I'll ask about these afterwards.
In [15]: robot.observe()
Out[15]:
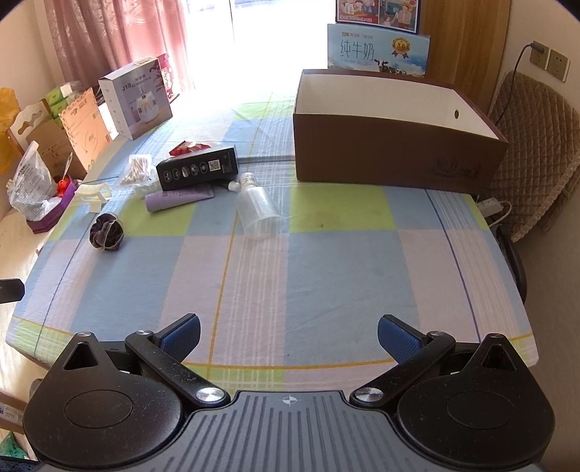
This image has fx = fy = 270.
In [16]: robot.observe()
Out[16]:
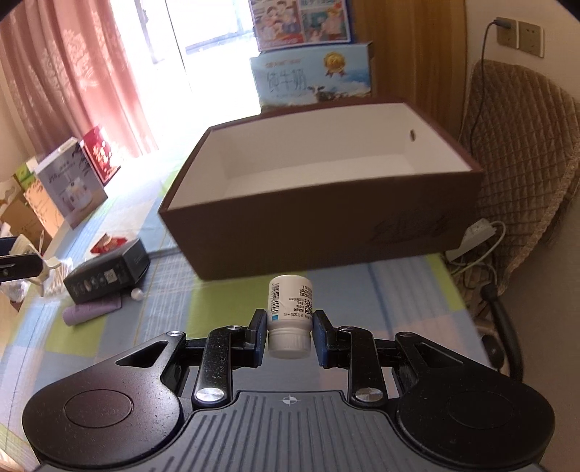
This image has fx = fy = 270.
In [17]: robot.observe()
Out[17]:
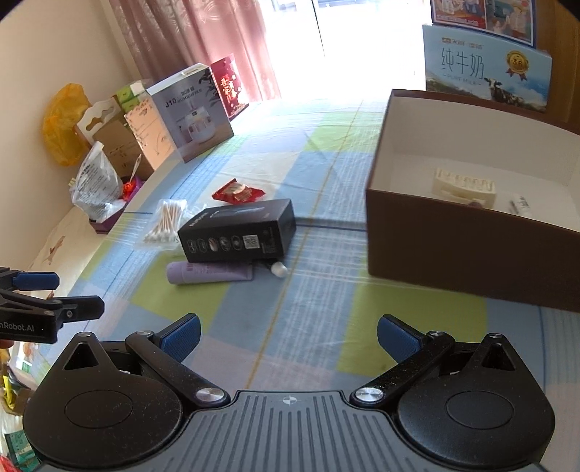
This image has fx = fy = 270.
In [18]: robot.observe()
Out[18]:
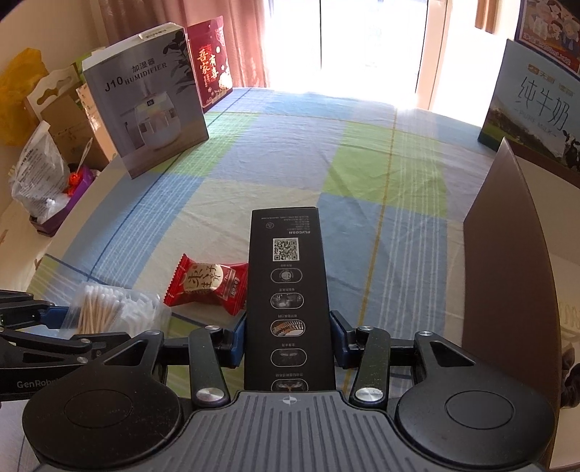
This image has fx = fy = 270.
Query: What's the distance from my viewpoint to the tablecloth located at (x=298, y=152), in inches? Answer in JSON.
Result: {"value_in": 13.6}
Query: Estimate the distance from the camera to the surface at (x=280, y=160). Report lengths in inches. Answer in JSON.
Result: {"value_in": 13.3}
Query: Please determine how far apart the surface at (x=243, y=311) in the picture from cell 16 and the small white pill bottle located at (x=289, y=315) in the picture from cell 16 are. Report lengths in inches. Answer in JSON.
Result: {"value_in": 7.6}
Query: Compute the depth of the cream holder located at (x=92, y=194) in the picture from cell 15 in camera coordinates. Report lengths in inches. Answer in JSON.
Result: {"value_in": 15.5}
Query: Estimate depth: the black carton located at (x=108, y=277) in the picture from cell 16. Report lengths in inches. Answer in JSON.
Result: {"value_in": 12.6}
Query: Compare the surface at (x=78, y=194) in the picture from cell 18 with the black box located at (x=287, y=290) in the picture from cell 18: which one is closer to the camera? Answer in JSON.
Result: {"value": "black box located at (x=287, y=290) in the picture from cell 18"}
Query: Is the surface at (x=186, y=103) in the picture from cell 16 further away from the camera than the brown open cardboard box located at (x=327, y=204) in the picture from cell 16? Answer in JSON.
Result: {"value": true}
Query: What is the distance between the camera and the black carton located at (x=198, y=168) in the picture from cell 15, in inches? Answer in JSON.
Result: {"value_in": 15.4}
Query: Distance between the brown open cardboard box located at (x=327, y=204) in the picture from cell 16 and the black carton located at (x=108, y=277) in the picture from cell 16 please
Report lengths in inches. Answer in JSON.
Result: {"value_in": 12.2}
